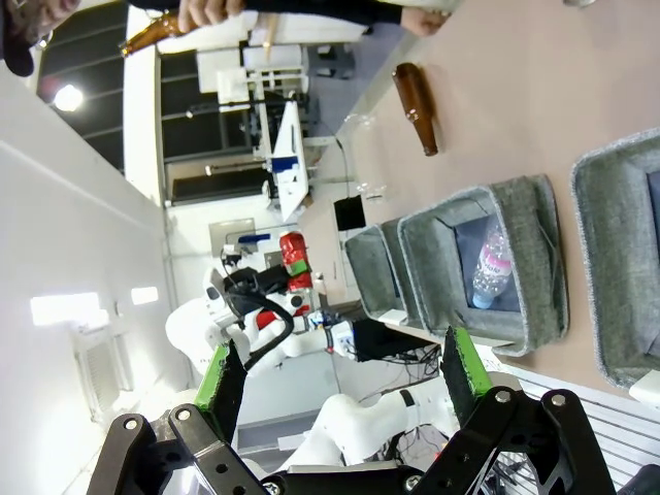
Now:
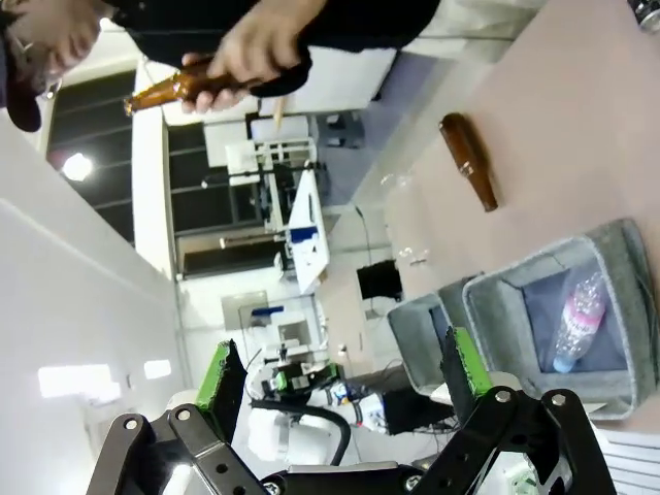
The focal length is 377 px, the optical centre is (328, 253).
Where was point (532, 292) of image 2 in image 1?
[462, 232]
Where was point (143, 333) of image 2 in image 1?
[132, 259]
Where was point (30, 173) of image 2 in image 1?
[22, 110]
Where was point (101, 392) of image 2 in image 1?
[90, 319]
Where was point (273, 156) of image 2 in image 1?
[264, 83]
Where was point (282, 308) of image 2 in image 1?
[268, 236]
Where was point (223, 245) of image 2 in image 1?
[209, 173]
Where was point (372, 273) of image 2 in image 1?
[348, 206]
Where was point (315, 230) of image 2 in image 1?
[295, 160]
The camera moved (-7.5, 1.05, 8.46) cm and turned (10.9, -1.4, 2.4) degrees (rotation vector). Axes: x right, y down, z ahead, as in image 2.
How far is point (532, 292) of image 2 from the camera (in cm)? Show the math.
Match in image 1: (462, 232)
Lens distortion: too large to triangulate
Depth ≈ 54.4 cm
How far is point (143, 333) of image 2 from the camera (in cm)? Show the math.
Match in image 1: (132, 259)
Lens distortion: too large to triangulate
Depth ≈ 354.5 cm
